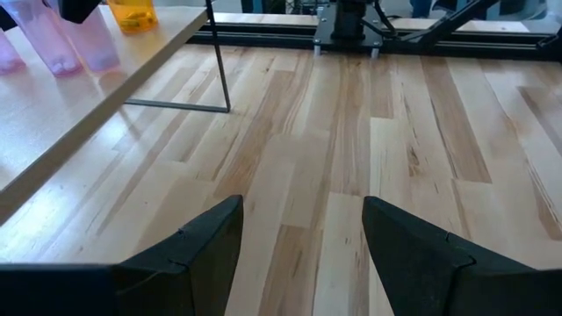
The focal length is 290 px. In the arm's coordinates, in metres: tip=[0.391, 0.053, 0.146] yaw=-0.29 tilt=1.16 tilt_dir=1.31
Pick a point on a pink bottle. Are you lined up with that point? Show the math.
Pink bottle: at (33, 17)
Where the gripper would land if lowered vertically: below the image
Offset right in the image ~ -0.186 m
Offset up in the image ~ 0.149 m
Image right, in the arm's axes = (cos(yaw), sin(yaw)) = (cos(-0.29), sin(-0.29)) = (0.958, -0.286)
Image up, in the arm's axes = (-sin(yaw), cos(yaw)) = (0.286, 0.958)
Move = offset right * image right + offset up * image up = -0.186 * (0.958, -0.286) + 0.149 * (0.286, 0.958) = (-0.136, 0.196) m
Goal = tip + move = (0.391, 0.053) + (-0.136, 0.196) = (0.255, 0.249) m
Distance to move = sqrt((-0.136)**2 + 0.196**2) = 0.239 m
Lined up (within 0.02 m)? 0.239 >= 0.02, so no
